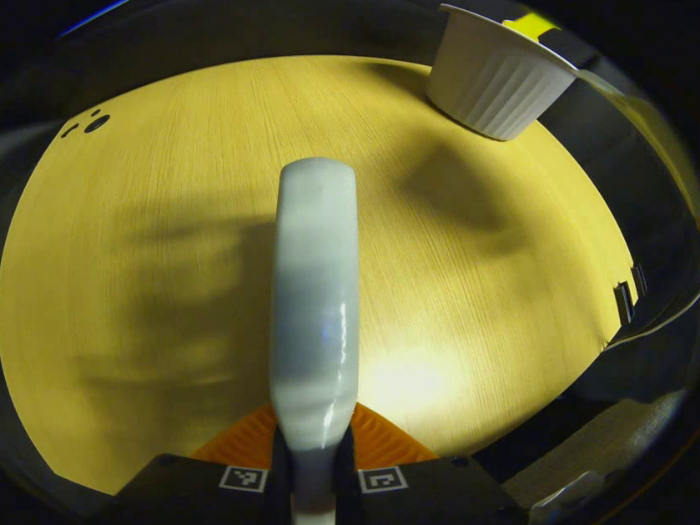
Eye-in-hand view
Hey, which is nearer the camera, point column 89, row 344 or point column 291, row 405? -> point column 291, row 405
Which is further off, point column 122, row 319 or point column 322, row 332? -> point column 122, row 319
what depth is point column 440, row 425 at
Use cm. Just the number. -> 18
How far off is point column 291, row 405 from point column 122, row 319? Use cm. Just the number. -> 18
